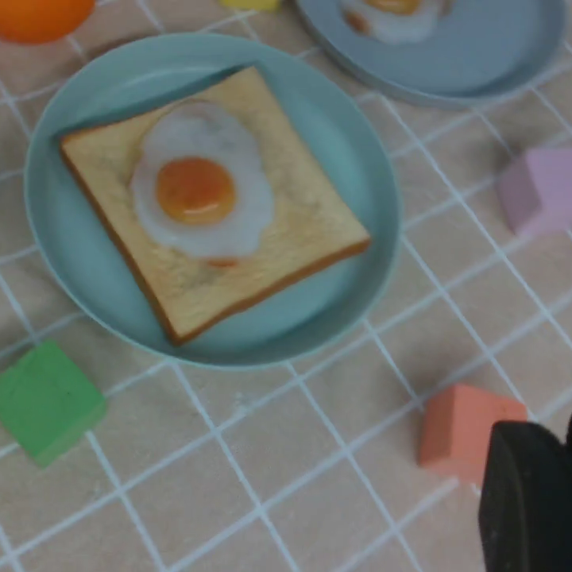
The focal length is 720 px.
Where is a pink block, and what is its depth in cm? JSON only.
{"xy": [546, 183], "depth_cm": 40.4}
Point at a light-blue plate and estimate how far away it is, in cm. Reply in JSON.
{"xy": [161, 68], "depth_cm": 39.7}
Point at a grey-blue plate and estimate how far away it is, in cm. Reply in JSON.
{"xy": [489, 48], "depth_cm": 49.0}
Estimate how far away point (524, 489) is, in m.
0.091
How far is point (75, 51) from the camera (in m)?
0.409
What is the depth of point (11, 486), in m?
0.304
